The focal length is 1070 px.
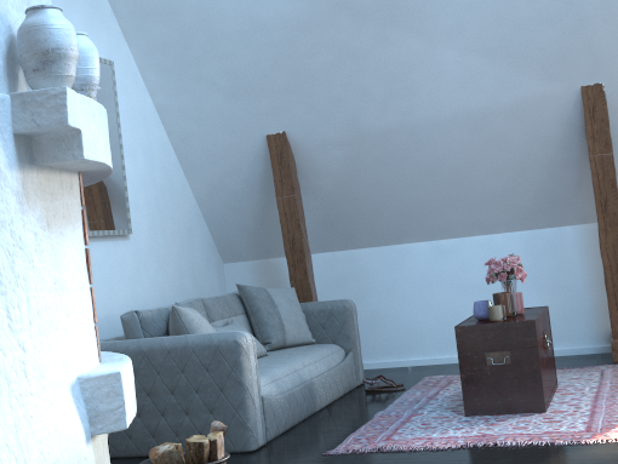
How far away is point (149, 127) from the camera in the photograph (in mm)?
7764

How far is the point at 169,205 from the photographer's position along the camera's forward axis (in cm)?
795

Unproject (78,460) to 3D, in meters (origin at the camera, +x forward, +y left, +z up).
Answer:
(3.42, 0.74, -0.74)

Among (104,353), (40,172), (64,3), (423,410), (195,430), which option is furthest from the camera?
(64,3)

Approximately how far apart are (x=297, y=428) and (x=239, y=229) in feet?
9.24

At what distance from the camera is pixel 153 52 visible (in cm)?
757

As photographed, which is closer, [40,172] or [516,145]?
[40,172]

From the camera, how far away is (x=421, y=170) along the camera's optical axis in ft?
26.1

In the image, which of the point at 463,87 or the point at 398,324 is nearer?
the point at 463,87

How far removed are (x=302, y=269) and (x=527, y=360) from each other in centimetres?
257

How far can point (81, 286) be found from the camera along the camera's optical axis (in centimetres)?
379

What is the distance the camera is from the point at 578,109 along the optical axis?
24.3ft

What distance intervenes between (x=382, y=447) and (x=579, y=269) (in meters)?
3.42

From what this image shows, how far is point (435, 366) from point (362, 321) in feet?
2.23

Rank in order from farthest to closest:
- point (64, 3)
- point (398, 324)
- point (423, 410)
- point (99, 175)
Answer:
point (398, 324) → point (64, 3) → point (423, 410) → point (99, 175)

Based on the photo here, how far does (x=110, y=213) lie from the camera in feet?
22.8

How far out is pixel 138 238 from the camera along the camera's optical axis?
24.2 feet

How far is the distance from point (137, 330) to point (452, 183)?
9.90ft

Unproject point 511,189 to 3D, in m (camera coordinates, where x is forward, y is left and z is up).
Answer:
(7.95, -1.47, 0.31)

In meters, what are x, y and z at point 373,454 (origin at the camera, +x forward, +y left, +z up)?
(5.08, -0.30, -1.05)

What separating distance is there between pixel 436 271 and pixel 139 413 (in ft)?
11.2

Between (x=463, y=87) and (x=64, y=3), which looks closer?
(x=64, y=3)

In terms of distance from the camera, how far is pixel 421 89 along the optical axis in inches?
294
